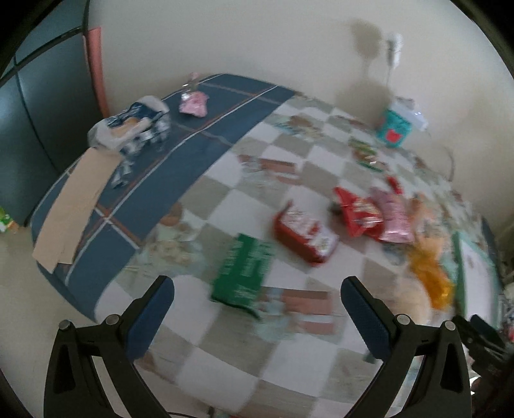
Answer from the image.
- If I'm looking through this camera, how far away is the green packet at pixel (236,286)? No need to be exact.
- The camera is 17cm from the green packet at pixel (236,286).
- Does the green packet at pixel (236,286) have a width larger than 9cm? Reply YES or NO.
- NO
